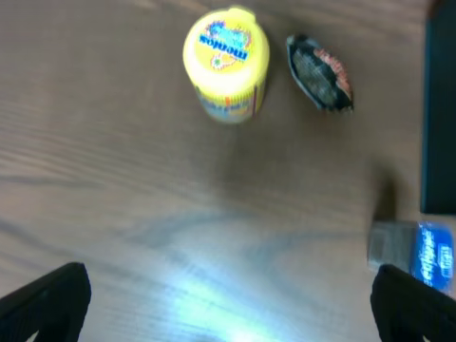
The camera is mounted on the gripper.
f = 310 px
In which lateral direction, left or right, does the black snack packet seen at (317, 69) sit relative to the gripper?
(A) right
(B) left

(A) right

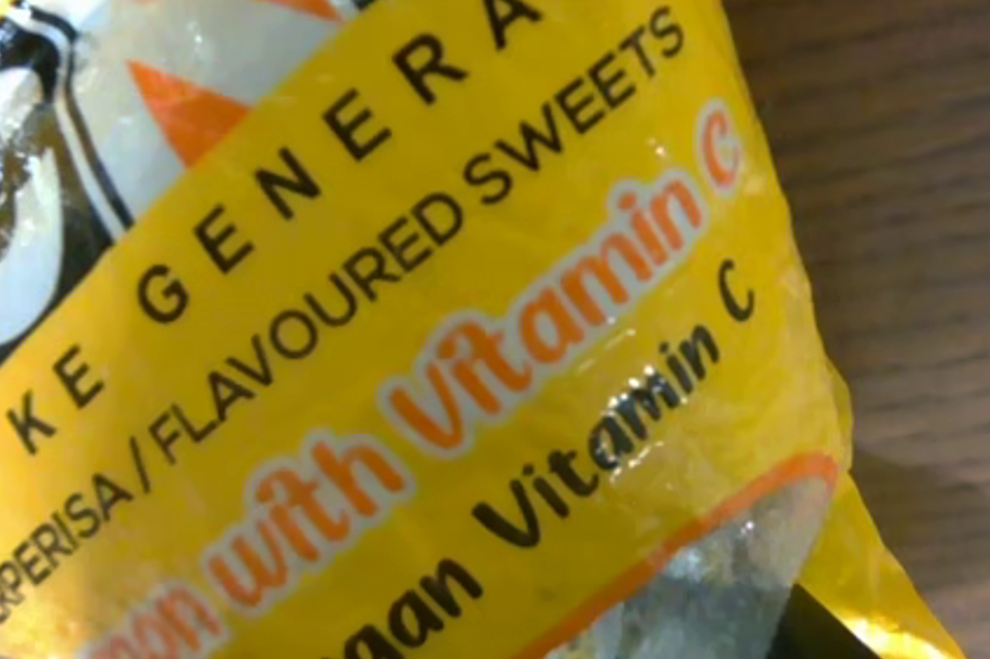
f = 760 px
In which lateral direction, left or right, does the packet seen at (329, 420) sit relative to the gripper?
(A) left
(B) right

(A) left

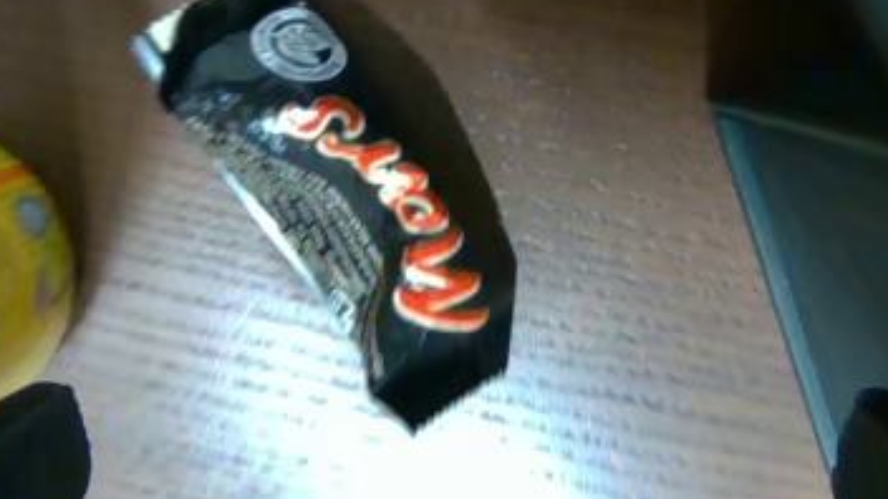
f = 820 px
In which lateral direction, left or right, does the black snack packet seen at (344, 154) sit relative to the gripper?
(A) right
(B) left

(B) left

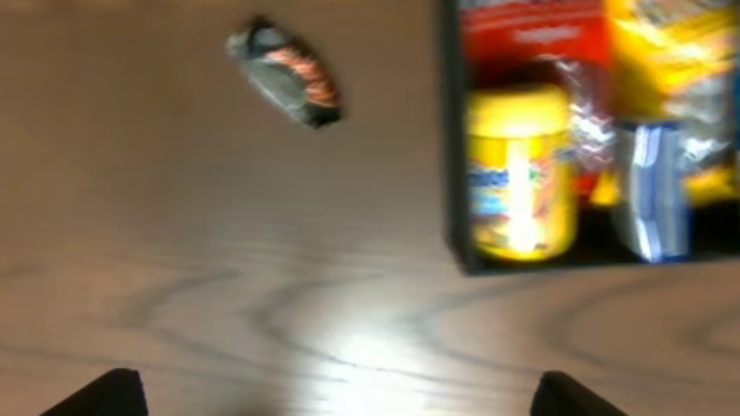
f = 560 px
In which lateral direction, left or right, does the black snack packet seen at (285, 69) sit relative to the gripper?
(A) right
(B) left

(B) left

